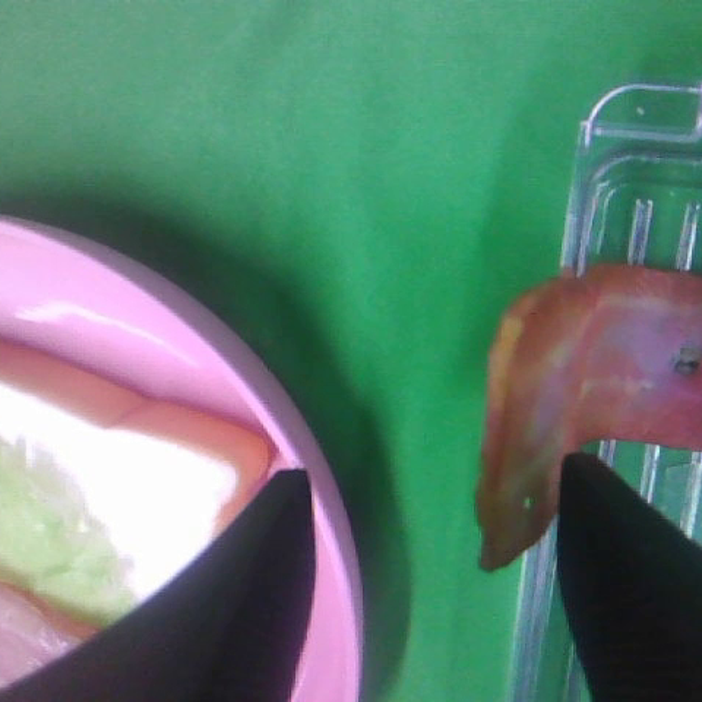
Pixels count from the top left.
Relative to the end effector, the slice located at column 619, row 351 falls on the right.
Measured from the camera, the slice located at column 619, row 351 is 18 cm away.
